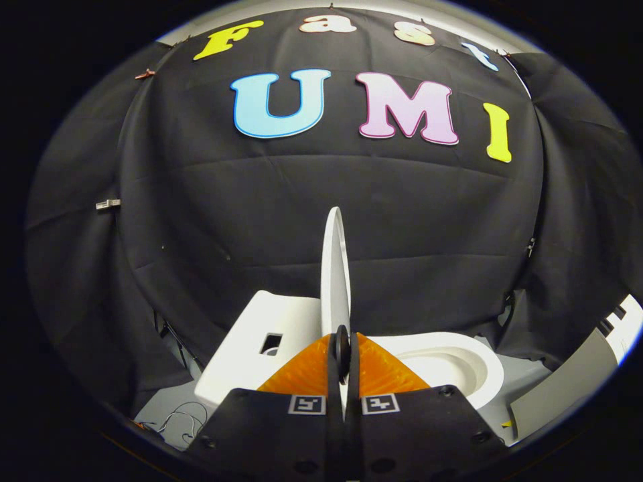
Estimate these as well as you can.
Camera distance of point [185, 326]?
Approximately 88.0 cm

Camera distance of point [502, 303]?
Approximately 96.9 cm

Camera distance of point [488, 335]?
Approximately 111.5 cm

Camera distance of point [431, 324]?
Approximately 97.9 cm

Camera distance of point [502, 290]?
Approximately 91.4 cm

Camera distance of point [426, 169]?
Approximately 66.2 cm

